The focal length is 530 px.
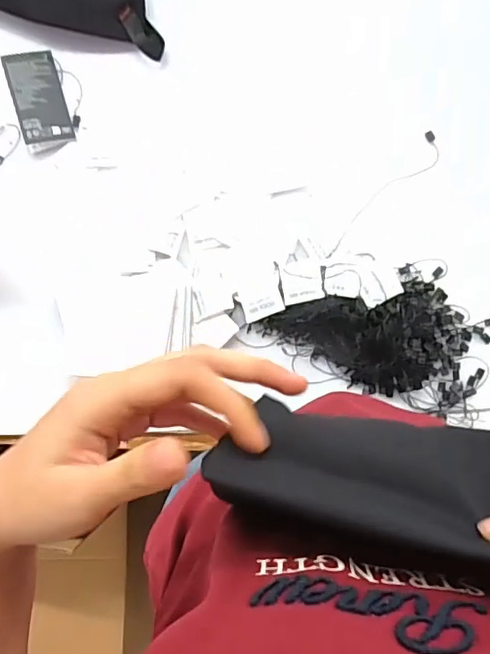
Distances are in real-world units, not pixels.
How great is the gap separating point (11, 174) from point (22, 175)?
0.040ft

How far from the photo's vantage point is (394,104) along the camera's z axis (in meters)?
0.573

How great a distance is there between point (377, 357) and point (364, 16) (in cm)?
33.9

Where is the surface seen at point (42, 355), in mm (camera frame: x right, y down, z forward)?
(-212, 34, 553)

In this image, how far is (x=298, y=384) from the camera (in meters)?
0.243

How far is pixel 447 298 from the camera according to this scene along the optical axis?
0.530 metres

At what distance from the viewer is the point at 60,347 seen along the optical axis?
1.810 ft

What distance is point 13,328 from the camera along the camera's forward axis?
1.850 ft

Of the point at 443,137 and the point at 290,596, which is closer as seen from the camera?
the point at 290,596

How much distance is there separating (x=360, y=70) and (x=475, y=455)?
1.576 ft

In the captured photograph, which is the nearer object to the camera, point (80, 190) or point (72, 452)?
point (72, 452)

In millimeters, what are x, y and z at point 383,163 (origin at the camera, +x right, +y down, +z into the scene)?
(136, -154, 559)

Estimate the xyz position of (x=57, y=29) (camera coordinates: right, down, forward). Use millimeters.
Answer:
(-191, -293, 601)

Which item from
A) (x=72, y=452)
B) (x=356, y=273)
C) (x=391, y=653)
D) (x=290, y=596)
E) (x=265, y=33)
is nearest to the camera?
(x=391, y=653)

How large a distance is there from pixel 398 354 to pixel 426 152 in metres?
0.201

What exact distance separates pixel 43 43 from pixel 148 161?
0.536 ft

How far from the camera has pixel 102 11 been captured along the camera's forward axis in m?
0.588

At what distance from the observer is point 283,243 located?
21.68 inches

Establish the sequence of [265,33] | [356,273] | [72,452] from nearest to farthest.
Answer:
[72,452]
[356,273]
[265,33]

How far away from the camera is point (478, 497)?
20.3 centimetres

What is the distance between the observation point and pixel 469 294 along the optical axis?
531 mm

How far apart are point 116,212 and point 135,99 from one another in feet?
0.386

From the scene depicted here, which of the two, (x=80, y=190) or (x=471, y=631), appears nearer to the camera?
(x=471, y=631)
